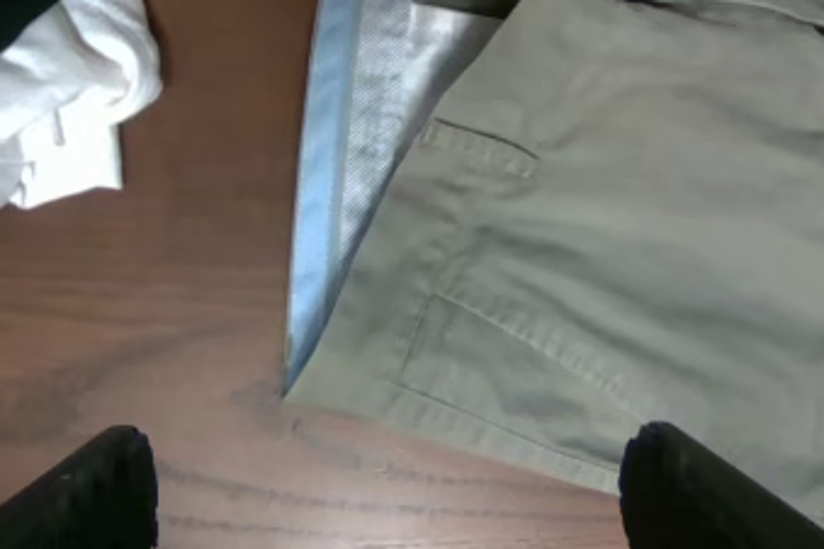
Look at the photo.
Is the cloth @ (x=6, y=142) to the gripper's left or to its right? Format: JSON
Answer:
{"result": "left"}
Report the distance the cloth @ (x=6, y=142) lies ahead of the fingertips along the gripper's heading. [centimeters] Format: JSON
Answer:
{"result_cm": 20}
